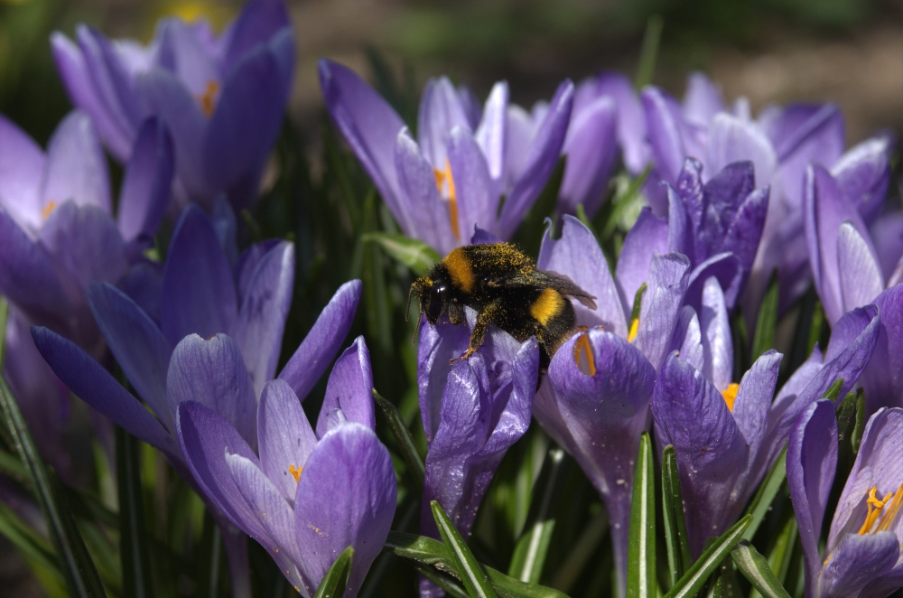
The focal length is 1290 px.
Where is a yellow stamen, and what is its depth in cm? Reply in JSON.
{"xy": [451, 194], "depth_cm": 21.7}
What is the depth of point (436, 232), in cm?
21.0
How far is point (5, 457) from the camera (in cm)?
21.1
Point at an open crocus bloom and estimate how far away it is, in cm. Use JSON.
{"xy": [744, 417], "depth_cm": 16.7}
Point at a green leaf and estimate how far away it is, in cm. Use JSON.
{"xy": [674, 517], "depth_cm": 17.1}
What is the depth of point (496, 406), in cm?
16.9
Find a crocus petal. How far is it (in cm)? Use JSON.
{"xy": [699, 445], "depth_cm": 16.7}
